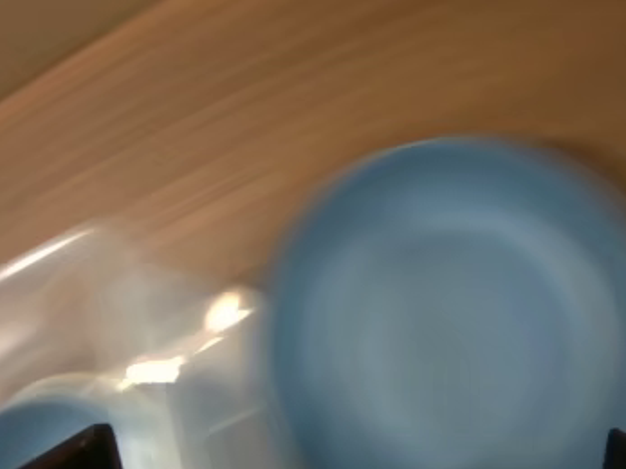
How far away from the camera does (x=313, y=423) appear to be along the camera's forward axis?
0.337m

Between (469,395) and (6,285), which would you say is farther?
(6,285)

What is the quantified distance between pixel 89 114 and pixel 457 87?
282mm

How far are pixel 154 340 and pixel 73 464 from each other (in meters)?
0.334

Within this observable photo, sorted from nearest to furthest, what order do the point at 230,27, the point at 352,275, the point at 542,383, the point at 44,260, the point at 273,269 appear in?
1. the point at 542,383
2. the point at 352,275
3. the point at 273,269
4. the point at 230,27
5. the point at 44,260

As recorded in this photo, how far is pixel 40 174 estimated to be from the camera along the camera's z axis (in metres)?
0.475

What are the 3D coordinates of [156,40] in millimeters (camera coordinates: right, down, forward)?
(-115, -144, 449)

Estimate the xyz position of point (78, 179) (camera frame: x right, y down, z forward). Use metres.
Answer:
(-0.173, -0.041, 0.458)

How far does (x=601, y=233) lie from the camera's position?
0.290 m

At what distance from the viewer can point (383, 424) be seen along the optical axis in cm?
32.8

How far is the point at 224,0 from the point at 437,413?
317 mm

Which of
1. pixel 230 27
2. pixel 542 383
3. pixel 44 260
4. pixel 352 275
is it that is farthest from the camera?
pixel 44 260

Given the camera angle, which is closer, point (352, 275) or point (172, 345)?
point (352, 275)

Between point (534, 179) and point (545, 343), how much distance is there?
0.290ft

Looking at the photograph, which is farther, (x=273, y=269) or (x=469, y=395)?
(x=273, y=269)

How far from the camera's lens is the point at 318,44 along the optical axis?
1.282ft

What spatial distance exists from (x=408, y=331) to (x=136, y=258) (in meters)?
0.204

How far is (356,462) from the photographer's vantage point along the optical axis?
1.065ft

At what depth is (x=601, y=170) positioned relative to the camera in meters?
0.303

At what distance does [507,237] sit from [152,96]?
278 mm

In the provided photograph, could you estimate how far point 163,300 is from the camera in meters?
0.408

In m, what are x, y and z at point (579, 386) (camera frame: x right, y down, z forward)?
(0.139, 0.079, 0.289)

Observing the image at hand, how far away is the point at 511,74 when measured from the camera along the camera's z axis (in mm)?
333
